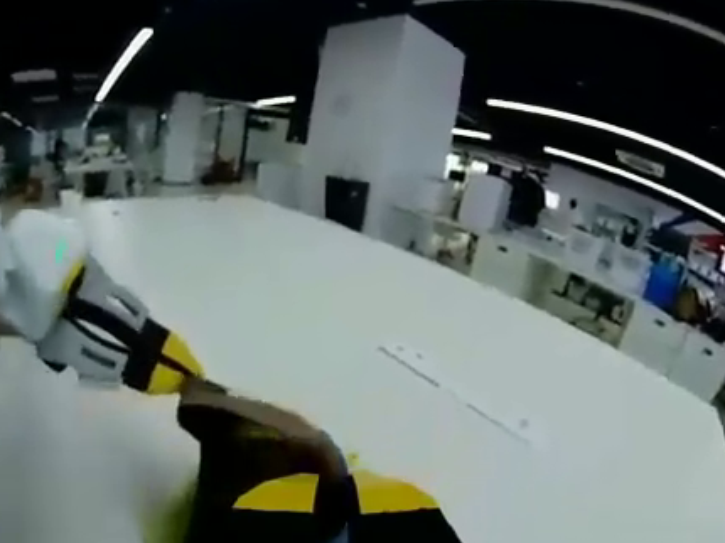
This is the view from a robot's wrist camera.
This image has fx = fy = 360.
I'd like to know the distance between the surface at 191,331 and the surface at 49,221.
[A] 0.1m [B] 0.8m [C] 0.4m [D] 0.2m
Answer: C
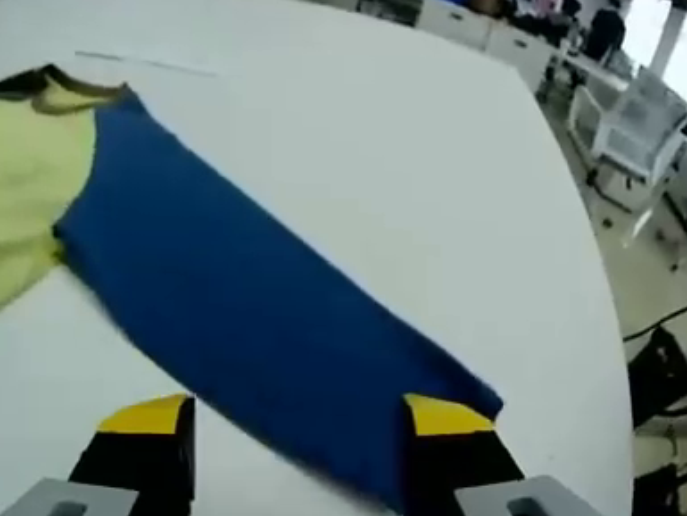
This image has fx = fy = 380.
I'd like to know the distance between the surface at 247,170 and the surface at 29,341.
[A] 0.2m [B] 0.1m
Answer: A
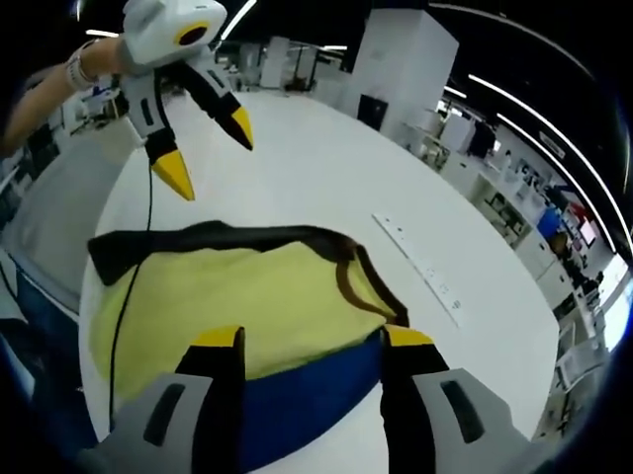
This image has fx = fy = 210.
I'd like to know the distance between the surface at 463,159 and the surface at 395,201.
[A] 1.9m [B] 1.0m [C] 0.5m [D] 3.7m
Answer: A
